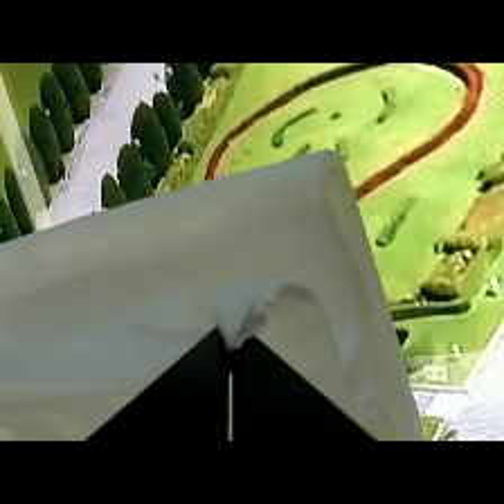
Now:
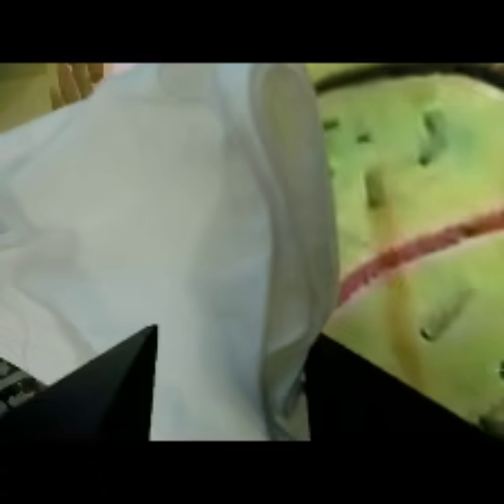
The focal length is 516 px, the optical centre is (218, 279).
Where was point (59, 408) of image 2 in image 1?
on the gripper
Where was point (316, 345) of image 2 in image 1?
on the gripper
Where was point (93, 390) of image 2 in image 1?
on the gripper
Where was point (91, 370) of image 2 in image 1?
on the gripper
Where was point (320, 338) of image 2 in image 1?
on the gripper
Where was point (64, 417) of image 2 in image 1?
on the gripper
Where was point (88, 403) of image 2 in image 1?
on the gripper
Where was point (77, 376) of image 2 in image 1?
on the gripper
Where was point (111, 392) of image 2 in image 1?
on the gripper
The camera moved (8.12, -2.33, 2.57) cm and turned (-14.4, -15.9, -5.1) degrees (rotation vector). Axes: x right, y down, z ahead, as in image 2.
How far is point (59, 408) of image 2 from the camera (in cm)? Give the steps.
Match in image 1: it moves with the camera, so can't triangulate
Estimated depth ≈ 10.9 cm
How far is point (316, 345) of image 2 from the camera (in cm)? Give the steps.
Match in image 1: it moves with the camera, so can't triangulate
Estimated depth ≈ 15.0 cm
